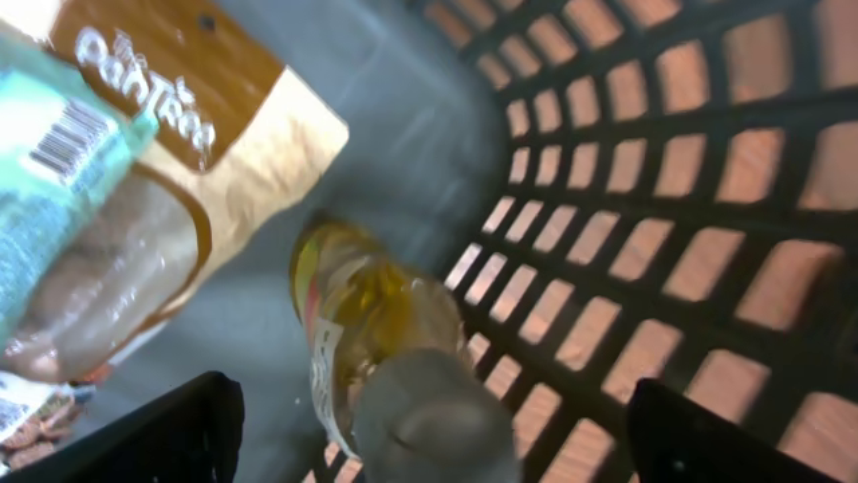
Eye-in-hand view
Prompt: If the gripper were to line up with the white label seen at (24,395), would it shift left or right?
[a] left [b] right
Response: [a]

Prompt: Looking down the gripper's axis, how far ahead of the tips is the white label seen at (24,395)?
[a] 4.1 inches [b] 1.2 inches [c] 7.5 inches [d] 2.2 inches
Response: [d]

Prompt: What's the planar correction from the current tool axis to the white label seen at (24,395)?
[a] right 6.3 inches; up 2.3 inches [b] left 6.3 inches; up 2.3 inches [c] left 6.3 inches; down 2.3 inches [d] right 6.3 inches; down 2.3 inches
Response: [c]

